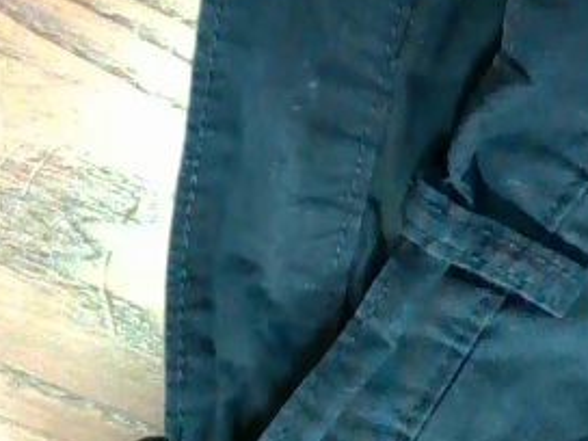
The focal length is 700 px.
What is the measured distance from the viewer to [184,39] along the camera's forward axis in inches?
5.62

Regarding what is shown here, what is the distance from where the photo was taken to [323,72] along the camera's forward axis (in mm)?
137

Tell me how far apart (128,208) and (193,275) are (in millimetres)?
19

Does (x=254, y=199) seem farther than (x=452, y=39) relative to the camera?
Yes

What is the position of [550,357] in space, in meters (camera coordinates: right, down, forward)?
(0.053, 0.029, 0.139)

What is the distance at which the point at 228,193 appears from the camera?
0.497 ft

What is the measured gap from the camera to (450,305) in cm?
13.8

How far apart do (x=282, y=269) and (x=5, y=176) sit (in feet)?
0.197

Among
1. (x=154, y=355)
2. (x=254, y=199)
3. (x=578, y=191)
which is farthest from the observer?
(x=154, y=355)

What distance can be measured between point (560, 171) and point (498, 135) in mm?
14

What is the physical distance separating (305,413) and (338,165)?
0.050 meters

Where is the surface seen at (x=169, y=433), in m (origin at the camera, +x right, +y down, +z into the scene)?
(-0.027, 0.048, 0.166)

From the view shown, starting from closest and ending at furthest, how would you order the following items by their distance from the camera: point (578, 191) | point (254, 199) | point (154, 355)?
point (578, 191)
point (254, 199)
point (154, 355)

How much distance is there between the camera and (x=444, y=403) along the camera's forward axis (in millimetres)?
144

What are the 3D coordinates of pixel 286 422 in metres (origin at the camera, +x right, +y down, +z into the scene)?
(-0.001, 0.040, 0.144)

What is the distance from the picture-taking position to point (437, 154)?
5.37 inches

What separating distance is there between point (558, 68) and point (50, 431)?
149 mm

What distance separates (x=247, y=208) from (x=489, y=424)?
6.9 centimetres

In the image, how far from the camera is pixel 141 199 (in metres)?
0.158

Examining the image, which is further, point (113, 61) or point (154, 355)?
point (154, 355)

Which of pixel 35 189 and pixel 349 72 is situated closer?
pixel 349 72

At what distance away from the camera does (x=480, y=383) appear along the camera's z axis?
142mm

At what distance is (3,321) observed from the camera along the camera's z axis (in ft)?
0.581
